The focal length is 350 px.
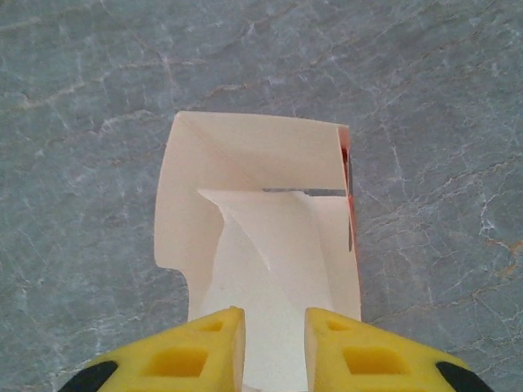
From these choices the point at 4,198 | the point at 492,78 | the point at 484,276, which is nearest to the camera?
the point at 484,276

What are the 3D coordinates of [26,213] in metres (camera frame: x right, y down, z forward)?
(-0.164, 0.012, 0.249)

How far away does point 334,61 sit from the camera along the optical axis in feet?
0.81

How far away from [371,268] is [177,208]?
5.50 inches

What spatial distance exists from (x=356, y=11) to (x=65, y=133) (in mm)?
231

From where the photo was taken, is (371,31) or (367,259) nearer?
(367,259)

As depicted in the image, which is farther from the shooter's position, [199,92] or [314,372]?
[199,92]

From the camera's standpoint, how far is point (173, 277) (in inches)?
8.99

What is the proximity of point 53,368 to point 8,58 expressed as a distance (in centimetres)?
23.1

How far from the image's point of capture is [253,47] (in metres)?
0.26

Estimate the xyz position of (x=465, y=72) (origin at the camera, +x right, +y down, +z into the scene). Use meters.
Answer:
(0.140, -0.084, 0.233)

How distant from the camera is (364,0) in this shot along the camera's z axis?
0.828ft

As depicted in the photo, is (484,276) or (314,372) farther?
(484,276)

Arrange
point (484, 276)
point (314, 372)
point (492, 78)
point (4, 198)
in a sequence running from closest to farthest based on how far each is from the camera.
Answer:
point (314, 372)
point (484, 276)
point (492, 78)
point (4, 198)

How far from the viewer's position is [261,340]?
0.608 ft

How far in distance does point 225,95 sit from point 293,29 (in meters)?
0.07

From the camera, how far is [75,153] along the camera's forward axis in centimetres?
25.4

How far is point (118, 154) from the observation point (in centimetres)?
25.0

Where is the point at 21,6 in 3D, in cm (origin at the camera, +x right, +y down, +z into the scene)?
(-19.2, -15.3, 28.5)

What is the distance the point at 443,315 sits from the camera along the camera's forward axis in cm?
20.5

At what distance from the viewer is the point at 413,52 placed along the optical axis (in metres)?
0.24

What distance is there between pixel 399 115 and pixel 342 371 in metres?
0.21
